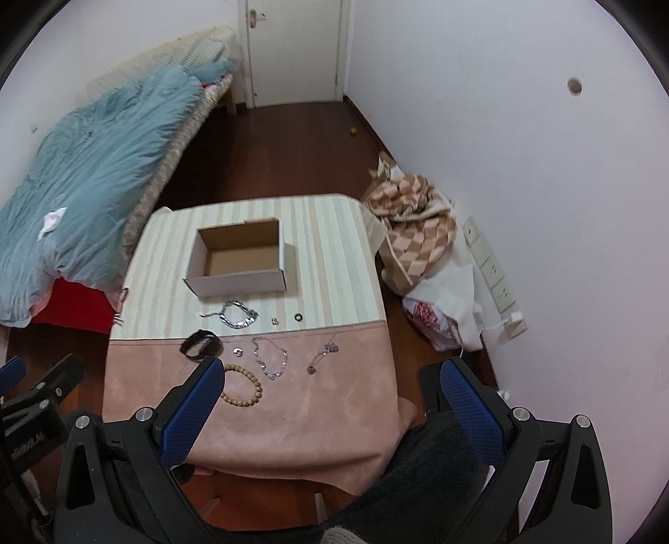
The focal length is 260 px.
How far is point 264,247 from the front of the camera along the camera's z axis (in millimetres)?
524

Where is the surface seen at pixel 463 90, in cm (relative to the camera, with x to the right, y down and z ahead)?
(46.1, -68.4, 62.9)

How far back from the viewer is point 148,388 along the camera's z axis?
35.3 cm

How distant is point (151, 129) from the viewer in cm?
64.7

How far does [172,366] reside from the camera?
381mm

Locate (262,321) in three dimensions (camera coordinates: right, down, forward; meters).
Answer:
(-0.124, 0.066, 0.442)

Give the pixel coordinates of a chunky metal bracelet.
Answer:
(238, 314)

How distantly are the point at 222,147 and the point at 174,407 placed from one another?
77.64 inches

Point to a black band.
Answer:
(199,343)

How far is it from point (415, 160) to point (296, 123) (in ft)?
3.793

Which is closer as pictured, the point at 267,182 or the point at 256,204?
the point at 256,204

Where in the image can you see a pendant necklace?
(322, 356)

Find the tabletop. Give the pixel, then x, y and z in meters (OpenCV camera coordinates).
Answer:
(343, 260), at (0.021, -0.049, 0.519)

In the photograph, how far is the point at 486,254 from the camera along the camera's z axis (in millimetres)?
763

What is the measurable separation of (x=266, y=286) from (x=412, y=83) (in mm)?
1198

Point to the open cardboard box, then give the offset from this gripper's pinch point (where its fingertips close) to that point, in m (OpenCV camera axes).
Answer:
[238,260], offset (-0.196, -0.087, 0.376)

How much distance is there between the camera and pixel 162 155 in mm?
688

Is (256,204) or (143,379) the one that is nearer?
(143,379)

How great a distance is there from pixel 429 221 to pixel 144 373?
0.949 meters

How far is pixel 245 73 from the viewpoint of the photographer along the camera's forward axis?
5.356ft

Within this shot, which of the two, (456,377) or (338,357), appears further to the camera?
(338,357)

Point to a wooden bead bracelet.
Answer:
(245,391)

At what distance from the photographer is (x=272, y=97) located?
1937 mm
